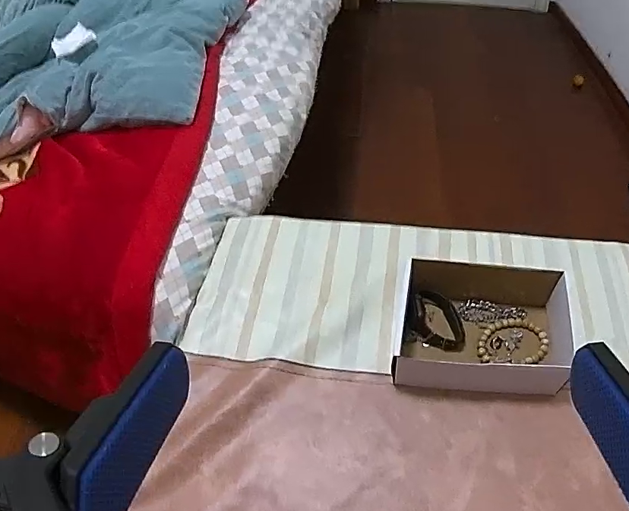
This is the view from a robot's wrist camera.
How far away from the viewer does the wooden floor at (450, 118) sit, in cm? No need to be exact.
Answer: 144 cm
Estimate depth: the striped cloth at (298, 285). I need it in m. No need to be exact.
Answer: 0.55 m
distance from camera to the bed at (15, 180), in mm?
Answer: 670 mm
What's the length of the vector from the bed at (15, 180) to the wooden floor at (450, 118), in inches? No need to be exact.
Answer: 50 in
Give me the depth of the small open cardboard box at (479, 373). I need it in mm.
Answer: 412 mm
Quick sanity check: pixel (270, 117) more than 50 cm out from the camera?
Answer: yep
